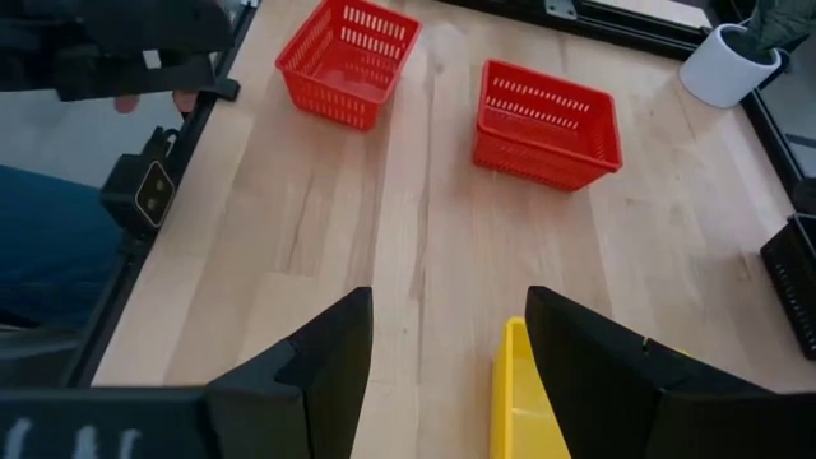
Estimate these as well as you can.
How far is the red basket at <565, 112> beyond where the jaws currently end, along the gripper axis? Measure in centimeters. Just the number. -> 40.8
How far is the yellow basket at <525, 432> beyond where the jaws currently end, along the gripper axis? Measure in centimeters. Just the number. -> 14.7
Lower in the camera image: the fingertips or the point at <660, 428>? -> the point at <660, 428>
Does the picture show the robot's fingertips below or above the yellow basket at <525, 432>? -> above
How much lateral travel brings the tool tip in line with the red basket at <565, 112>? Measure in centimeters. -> right by 17.3
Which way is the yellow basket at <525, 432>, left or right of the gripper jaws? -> right
